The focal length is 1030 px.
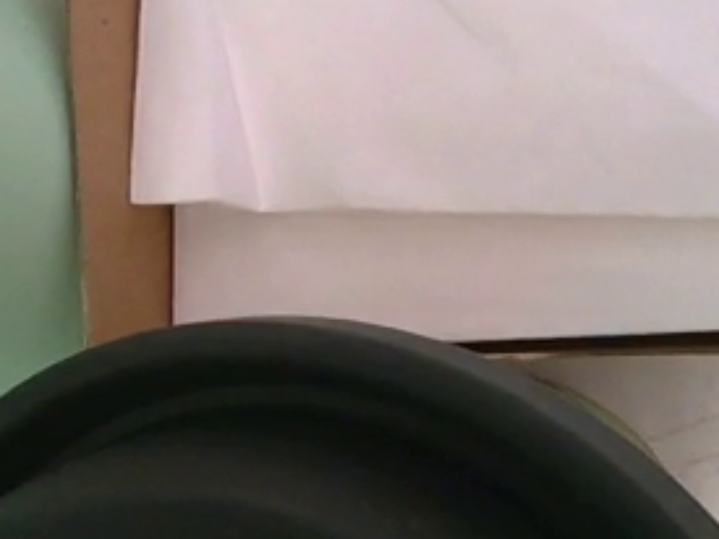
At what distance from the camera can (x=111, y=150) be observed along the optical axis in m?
0.15

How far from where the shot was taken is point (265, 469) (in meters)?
0.07

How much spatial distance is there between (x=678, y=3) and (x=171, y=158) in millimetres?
75

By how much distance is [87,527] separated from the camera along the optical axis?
0.07 meters

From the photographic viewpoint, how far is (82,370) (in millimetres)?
82

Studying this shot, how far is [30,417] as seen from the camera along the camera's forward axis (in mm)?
82

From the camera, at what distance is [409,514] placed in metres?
0.07

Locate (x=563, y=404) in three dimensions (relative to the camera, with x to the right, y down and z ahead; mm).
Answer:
(15, 10, 78)

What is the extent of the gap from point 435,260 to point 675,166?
1.37 inches

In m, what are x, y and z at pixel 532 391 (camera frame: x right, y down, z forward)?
(0.013, 0.009, 0.077)

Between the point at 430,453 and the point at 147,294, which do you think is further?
the point at 147,294

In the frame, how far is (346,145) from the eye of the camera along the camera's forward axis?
154 mm

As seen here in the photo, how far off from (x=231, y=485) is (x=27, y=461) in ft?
0.08

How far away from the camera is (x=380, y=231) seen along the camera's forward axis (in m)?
0.15

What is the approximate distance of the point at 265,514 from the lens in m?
0.07

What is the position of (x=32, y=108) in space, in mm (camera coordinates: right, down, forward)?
(-46, -23, 142)

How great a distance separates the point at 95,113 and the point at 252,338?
3.32 inches

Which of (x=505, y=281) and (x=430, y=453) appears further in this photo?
(x=505, y=281)

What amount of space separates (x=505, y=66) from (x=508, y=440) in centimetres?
8.4

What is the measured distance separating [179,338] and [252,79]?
8.5 centimetres

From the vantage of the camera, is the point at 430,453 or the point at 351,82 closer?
the point at 430,453
